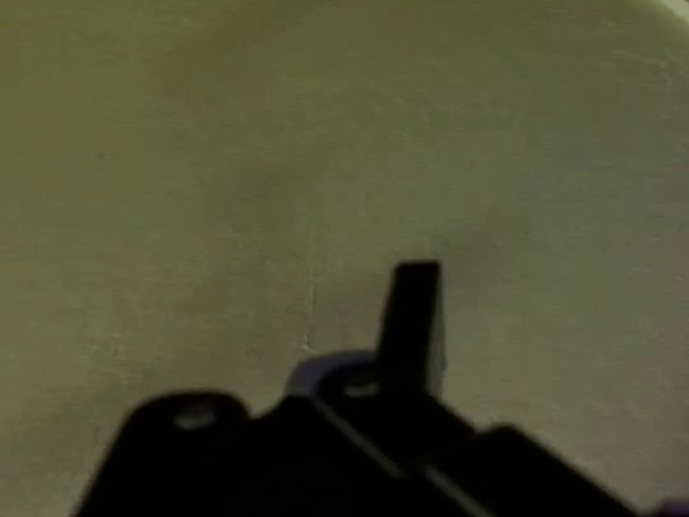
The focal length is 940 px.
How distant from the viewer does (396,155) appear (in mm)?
606

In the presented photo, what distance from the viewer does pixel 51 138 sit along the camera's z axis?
2.384 feet

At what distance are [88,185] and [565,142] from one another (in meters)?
0.312

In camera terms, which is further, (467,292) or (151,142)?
(151,142)

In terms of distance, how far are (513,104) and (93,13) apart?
1.674ft

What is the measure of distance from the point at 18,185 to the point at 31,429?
255 mm

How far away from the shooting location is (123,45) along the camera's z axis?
0.877m

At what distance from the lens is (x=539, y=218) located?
51.1 cm

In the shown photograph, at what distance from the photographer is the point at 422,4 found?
83.5cm

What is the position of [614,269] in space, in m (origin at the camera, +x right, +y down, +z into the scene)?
(0.136, 0.006, 0.458)

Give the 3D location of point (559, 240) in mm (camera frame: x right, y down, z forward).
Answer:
(114, -9, 489)

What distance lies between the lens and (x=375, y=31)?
0.799 m

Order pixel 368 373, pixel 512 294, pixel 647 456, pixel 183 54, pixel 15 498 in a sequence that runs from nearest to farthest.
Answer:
pixel 368 373 → pixel 647 456 → pixel 15 498 → pixel 512 294 → pixel 183 54

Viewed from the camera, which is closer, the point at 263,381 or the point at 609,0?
the point at 263,381

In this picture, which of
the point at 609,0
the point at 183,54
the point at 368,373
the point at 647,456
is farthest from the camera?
the point at 183,54

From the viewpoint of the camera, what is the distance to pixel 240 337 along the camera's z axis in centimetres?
48.1

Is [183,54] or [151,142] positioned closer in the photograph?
[151,142]

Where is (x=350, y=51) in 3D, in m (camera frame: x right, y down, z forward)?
(0.006, -0.169, 0.770)

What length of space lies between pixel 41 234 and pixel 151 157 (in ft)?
0.318

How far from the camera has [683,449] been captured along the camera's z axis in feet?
1.162

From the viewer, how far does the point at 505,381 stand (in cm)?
41.0

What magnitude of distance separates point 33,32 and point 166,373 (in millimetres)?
585

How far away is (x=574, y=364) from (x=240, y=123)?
0.360m
